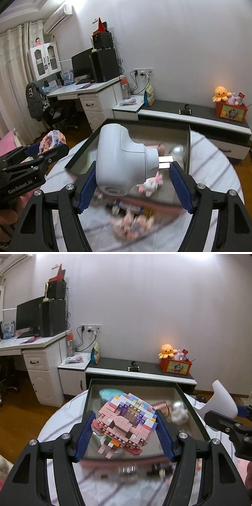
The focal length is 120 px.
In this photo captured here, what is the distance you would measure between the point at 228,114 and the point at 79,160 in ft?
4.021

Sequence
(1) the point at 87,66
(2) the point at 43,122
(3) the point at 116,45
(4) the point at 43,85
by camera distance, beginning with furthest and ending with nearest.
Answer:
(2) the point at 43,122
(4) the point at 43,85
(1) the point at 87,66
(3) the point at 116,45

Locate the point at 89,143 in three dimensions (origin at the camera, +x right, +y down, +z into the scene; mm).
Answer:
(-110, 51, 349)

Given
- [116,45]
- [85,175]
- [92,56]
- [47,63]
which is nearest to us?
[85,175]

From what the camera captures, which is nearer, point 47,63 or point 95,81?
point 95,81

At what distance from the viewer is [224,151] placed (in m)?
0.846

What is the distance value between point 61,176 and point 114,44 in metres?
1.506

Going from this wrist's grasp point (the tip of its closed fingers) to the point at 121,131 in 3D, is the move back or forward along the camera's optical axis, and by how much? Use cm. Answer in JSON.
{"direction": "back", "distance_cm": 1.9}

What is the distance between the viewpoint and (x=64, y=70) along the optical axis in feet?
6.551

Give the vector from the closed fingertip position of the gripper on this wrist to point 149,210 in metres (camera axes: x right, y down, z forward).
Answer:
(0.032, 0.116, 0.057)

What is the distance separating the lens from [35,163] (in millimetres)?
103

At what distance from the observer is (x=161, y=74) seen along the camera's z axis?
3.931ft

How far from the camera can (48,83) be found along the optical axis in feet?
6.380

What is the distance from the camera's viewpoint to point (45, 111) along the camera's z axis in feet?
4.835

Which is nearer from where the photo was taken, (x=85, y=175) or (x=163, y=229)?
(x=85, y=175)

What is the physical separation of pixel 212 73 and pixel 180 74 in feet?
1.140

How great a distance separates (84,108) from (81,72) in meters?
0.660

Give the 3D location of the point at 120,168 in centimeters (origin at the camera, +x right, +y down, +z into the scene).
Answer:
(-0.5, 3.3, 8.9)

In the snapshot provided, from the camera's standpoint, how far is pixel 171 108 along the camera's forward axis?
3.786 ft

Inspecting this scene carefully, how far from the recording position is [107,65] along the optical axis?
119.0cm

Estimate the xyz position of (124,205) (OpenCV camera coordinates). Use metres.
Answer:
(-0.005, 0.157, 0.201)

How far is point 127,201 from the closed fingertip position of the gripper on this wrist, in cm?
12.9

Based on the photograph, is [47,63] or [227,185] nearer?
[227,185]

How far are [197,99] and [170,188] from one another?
1.212 metres

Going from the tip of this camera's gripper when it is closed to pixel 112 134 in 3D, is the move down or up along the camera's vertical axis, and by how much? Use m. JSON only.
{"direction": "up", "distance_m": 0.037}

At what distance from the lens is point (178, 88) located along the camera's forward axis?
46.52 inches

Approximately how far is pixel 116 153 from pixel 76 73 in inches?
74.22
